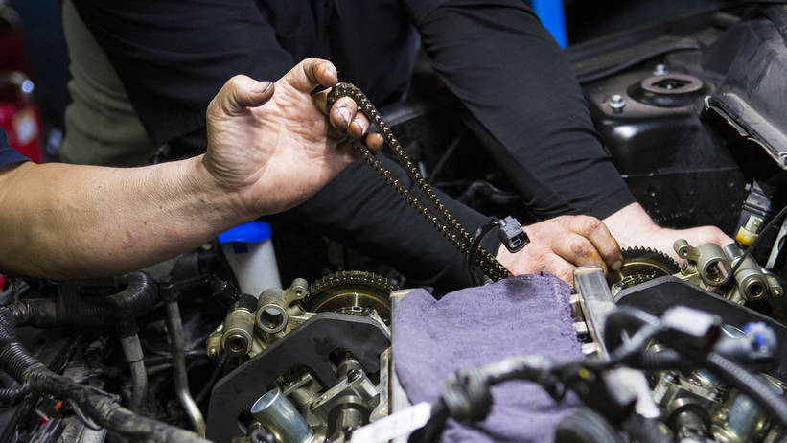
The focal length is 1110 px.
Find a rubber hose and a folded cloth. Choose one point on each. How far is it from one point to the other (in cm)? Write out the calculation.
Rubber hose: at (91, 309), depth: about 107.5 cm
Folded cloth: at (482, 343), depth: about 91.4 cm
Gap in the image plane: about 38.4 cm
Depth gap = 107.5 - 91.4 = 16.1 cm
Straight-line distance = sqrt(gap in the image plane^2 + depth gap^2) = sqrt(38.4^2 + 16.1^2) = 41.6 cm
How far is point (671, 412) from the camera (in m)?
0.892
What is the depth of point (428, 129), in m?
1.404
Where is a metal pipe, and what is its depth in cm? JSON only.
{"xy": [181, 367], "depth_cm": 113.3}
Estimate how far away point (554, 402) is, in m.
0.814
